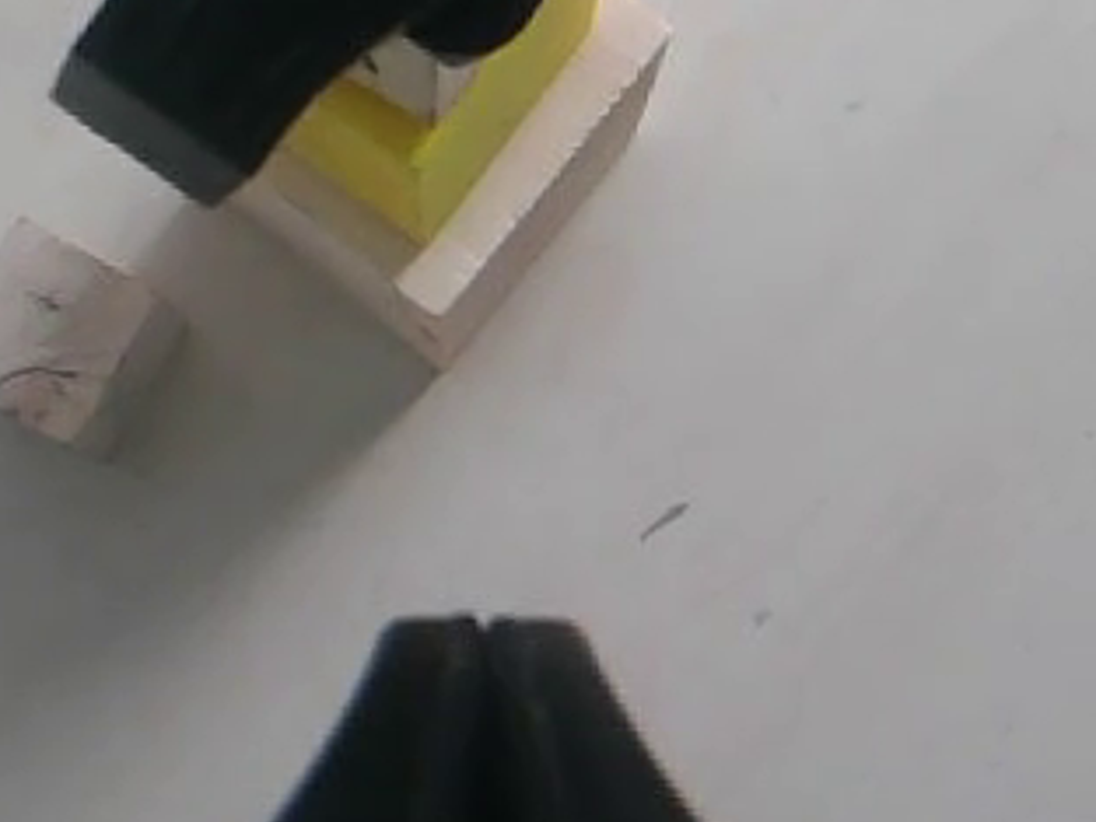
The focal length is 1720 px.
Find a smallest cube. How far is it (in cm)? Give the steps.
Position in the image: (61, 341)
Opposite edges: (10, 419), (105, 264)
Span in the image = sqrt((105 - 10)^2 + (419 - 264)^2) = 182 px
Real span ≈ 4.0 cm
Distance from the camera = focal length * real span / span in the image = 1720 * 4.0 / 182 = 37.8 cm
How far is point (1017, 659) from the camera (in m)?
0.412
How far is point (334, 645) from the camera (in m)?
0.411
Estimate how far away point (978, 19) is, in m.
0.442
